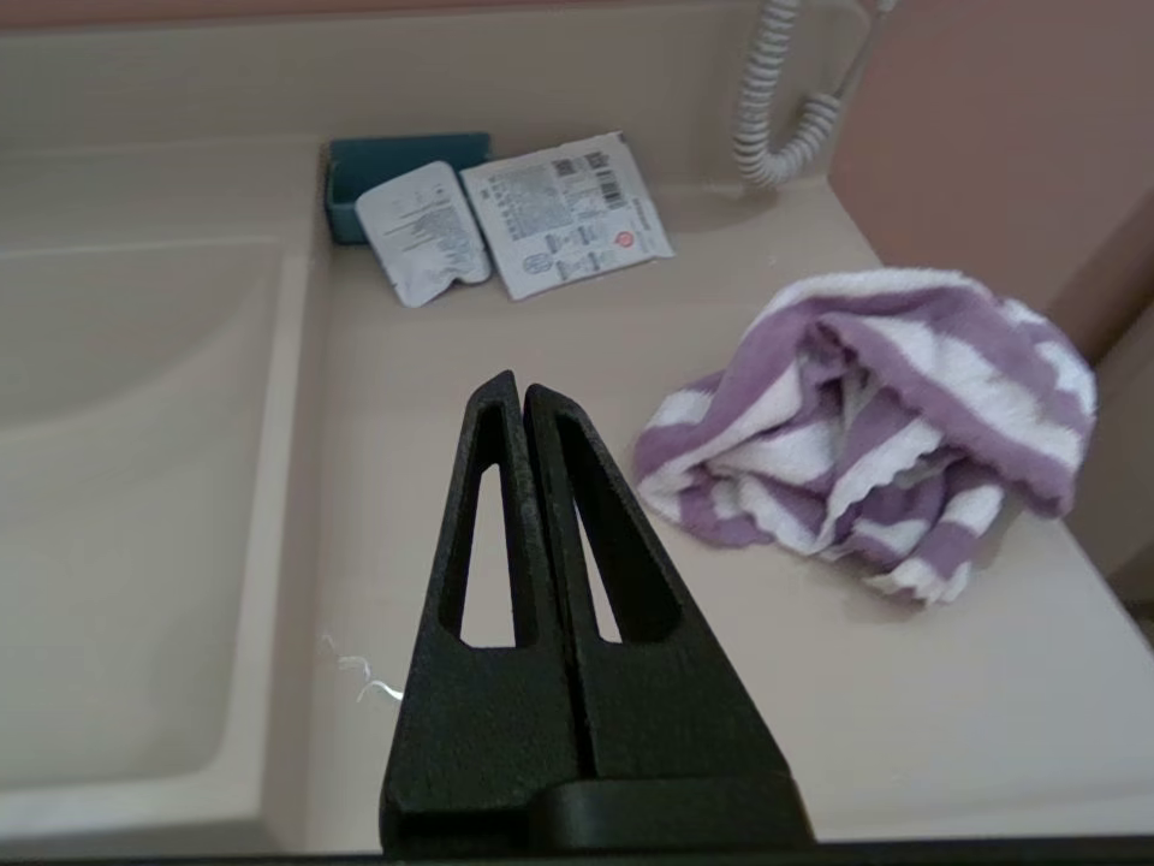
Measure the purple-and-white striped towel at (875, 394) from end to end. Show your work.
Actual span ≈ 13.7 cm
Opposite edges: (830, 559), (911, 269)
Apparent span = √((911 - 830)² + (559 - 269)²) = 301 px
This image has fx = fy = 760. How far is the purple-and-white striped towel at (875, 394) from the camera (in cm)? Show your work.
Depth = focal length · actual span / apparent span = 760 · 13.7 / 301 = 34.6 cm
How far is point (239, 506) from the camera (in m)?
0.38
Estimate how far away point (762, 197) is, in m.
0.53
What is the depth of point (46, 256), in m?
0.43
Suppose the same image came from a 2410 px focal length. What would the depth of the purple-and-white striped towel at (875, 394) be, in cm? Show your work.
Depth = focal length · actual span / apparent span = 2410 · 13.7 / 301 = 109.7 cm
